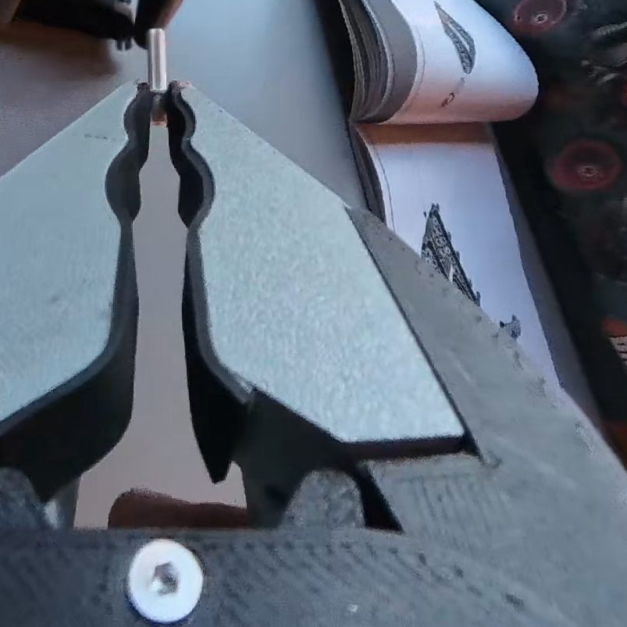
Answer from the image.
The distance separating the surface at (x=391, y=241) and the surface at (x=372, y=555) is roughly 2 inches.
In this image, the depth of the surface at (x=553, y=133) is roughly 15 inches.
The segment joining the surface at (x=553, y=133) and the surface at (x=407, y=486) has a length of 13 inches.
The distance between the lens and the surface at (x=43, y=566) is 2 inches.
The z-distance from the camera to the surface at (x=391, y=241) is 4 inches.
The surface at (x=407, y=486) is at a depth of 3 inches.
